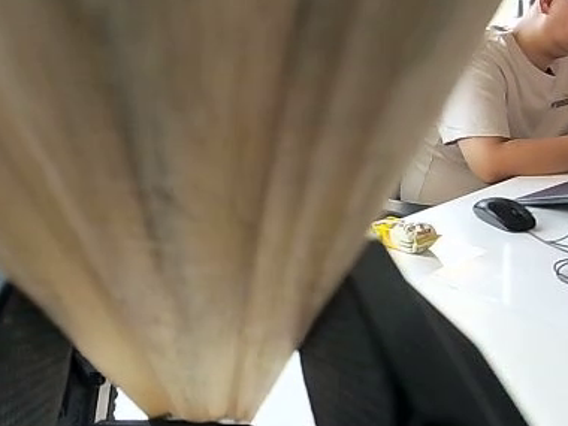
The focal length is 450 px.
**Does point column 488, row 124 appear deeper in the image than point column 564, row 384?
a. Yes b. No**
a. Yes

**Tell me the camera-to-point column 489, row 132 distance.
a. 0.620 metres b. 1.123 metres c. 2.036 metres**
b. 1.123 metres

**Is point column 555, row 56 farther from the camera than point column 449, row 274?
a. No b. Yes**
b. Yes

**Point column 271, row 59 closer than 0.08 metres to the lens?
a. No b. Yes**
b. Yes

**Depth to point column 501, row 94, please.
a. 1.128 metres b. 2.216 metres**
a. 1.128 metres

